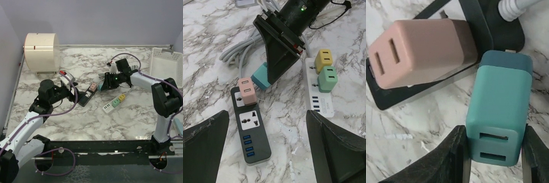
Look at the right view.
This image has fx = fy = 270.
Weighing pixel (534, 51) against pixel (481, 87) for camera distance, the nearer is pixel (481, 87).
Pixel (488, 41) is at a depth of 15.3cm.
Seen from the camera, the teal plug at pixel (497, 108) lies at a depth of 11.8cm.
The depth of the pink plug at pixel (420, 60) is 13.4cm.
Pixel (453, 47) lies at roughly 14.6cm from the camera.
